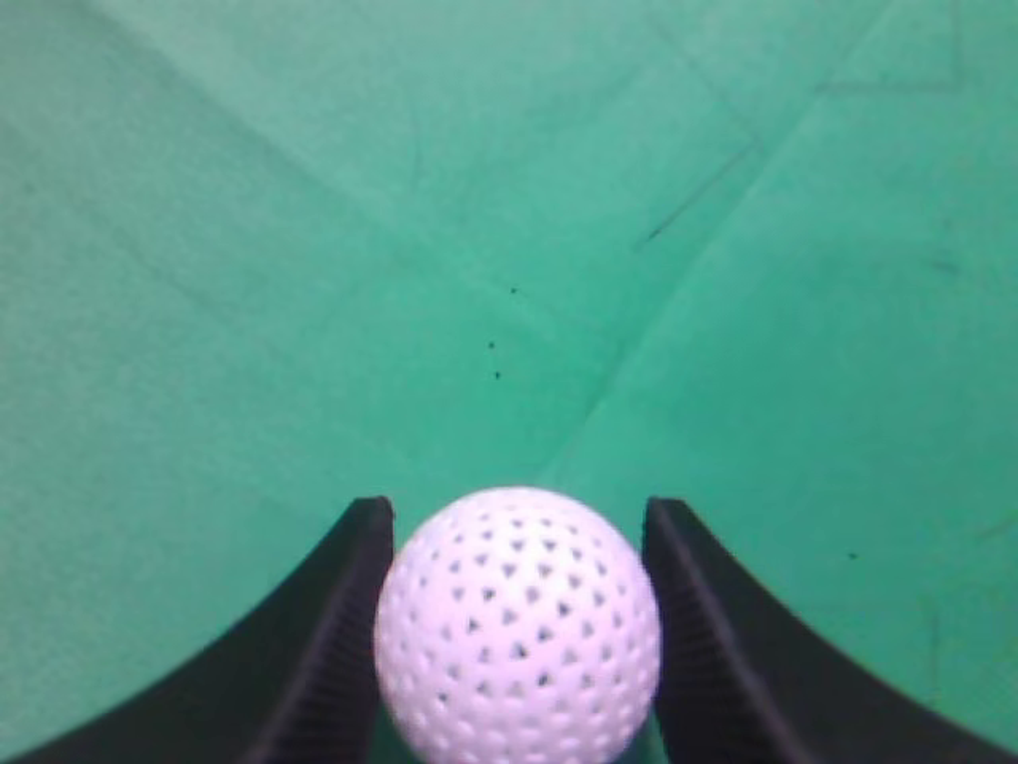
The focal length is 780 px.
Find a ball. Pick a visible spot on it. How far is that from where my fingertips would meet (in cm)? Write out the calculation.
Where the fingertips would meet: at (524, 562), depth: about 12.0 cm
Ball: at (517, 624), depth: about 9.2 cm
Forward = object depth - fingertip depth = 9.2 - 12.0 = -2.8 cm
Right of the fingertips: about -0.1 cm
Down from the fingertips: about 0.0 cm
Total distance = sqrt(forward^2 + right^2 + down^2) = sqrt((-2.8)^2 + (-0.1)^2 + 0.0^2) = 2.8 cm
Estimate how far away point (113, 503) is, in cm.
13.4
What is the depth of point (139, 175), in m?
0.140
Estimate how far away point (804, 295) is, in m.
0.152
